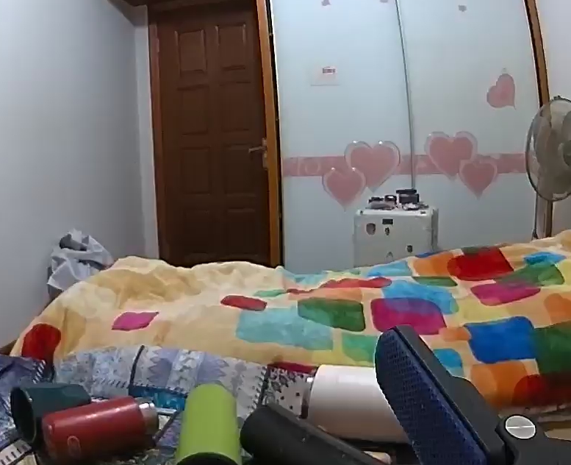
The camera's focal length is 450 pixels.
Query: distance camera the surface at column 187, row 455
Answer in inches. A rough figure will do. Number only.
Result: 14
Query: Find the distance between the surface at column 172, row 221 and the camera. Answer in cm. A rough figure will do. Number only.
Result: 310
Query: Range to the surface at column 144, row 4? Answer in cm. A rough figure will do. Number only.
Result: 285
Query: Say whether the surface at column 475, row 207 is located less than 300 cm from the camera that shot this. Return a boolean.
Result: true
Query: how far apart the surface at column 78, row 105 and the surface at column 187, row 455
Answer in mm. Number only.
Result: 2293
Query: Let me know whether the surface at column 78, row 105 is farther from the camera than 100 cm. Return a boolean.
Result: true
